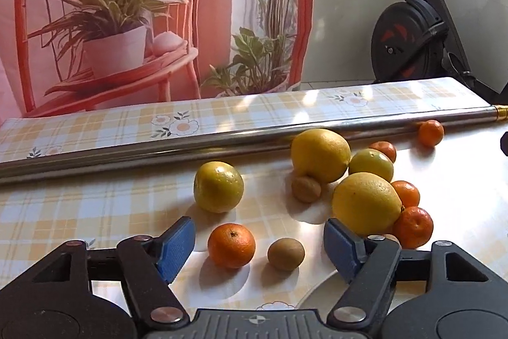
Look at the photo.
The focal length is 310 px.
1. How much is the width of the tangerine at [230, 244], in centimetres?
I'd estimate 3.8 centimetres.
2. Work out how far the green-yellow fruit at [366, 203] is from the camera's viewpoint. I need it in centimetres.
24.7 centimetres from the camera.
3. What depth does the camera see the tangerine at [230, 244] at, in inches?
Maybe 9.0 inches.
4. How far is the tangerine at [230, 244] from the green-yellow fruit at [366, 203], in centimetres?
The distance is about 11.7 centimetres.
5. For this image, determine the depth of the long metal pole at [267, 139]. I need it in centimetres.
It's roughly 34.5 centimetres from the lens.
